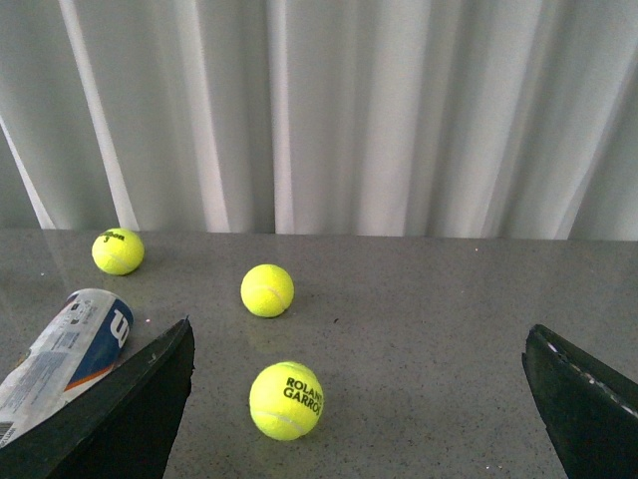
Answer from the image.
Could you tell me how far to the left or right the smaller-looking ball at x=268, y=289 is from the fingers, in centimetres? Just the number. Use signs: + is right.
-7.2
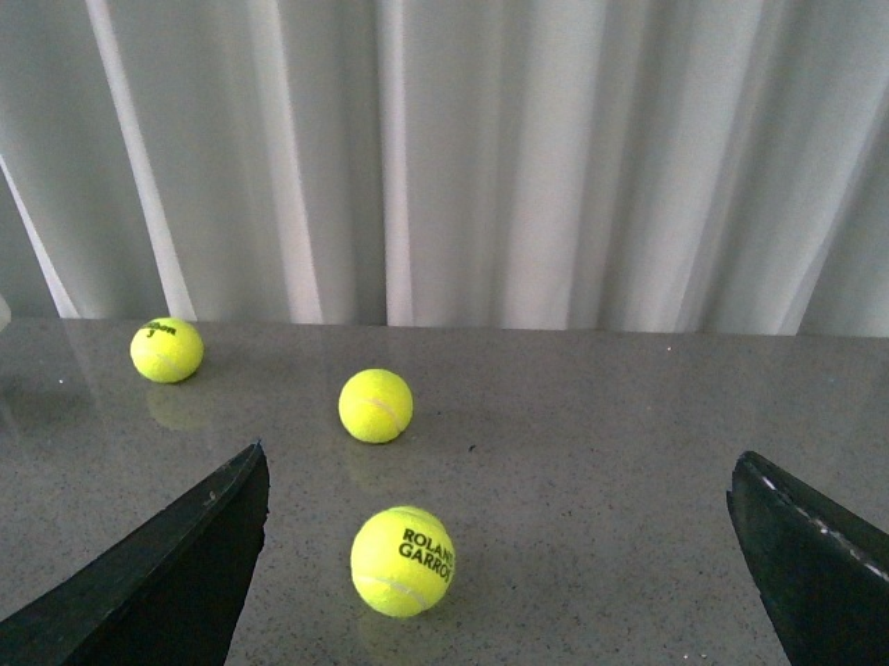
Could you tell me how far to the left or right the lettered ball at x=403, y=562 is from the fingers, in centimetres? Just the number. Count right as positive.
-3.4
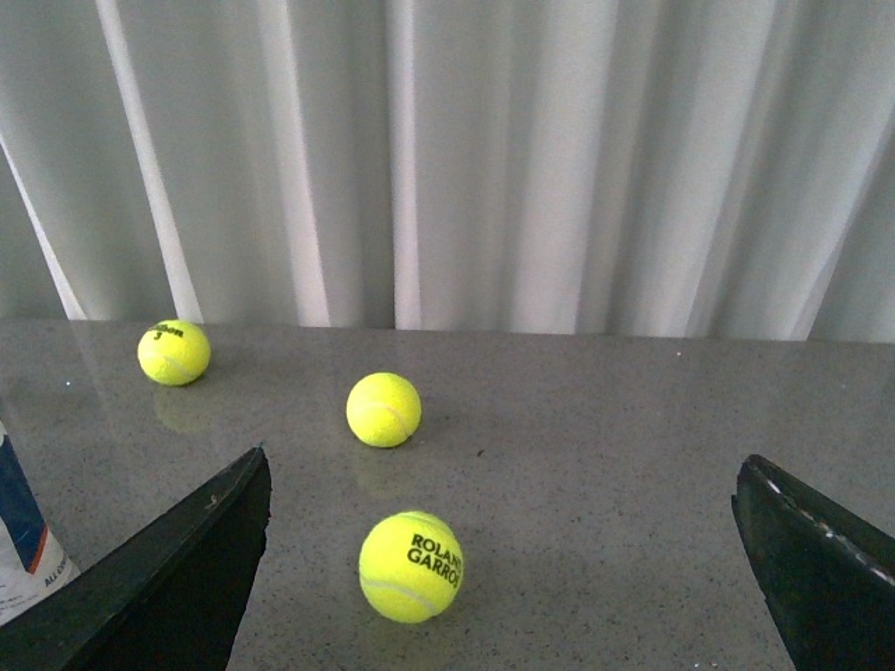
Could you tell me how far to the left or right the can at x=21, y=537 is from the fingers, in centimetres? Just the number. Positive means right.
-24.6
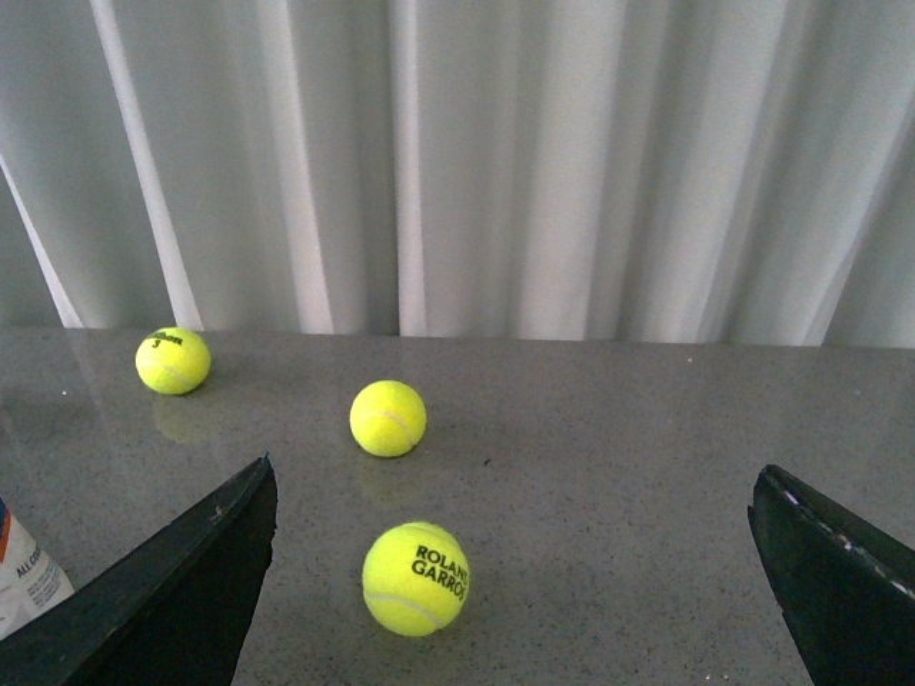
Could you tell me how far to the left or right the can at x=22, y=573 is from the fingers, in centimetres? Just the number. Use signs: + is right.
-24.6
